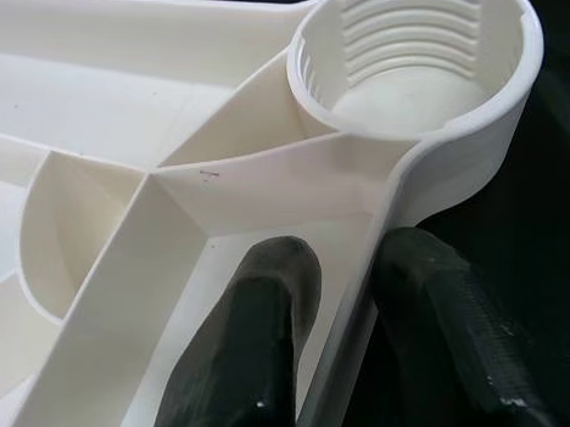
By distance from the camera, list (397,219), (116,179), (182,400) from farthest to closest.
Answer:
(116,179)
(397,219)
(182,400)

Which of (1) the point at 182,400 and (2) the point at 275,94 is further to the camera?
(2) the point at 275,94

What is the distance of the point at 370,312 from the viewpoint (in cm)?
9.2

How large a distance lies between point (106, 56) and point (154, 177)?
94mm

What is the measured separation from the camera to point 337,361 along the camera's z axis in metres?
0.08

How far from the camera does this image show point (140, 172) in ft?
0.41

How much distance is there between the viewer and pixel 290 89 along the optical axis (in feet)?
0.44

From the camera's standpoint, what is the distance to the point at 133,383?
0.416 ft

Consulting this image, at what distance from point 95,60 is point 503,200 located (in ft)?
0.53

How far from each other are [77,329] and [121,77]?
118 mm

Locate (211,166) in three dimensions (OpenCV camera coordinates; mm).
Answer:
(-17, -11, 117)

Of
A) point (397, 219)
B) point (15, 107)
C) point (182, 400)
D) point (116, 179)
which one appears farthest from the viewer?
point (15, 107)

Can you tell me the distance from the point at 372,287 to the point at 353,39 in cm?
8.0

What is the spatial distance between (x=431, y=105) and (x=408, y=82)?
0.041 feet

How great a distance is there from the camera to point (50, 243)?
0.13 m

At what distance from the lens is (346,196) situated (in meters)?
0.12

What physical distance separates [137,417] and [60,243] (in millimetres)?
49

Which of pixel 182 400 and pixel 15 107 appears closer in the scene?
pixel 182 400

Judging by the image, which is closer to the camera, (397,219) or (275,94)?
(397,219)

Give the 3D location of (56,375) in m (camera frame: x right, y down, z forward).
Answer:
(-0.048, 0.034, 0.105)

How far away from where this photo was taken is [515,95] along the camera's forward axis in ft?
0.32

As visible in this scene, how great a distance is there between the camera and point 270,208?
0.13 meters

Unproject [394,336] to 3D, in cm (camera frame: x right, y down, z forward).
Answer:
(1.8, 2.1, 8.3)
